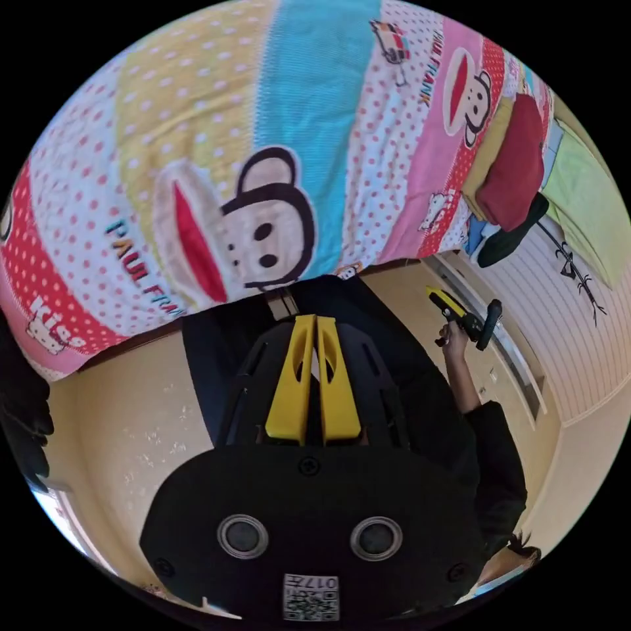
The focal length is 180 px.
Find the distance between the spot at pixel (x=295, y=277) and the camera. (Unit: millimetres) 289 mm
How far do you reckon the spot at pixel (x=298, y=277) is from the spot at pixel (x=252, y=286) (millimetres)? 76 mm
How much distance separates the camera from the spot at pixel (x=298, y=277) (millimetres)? 291 mm
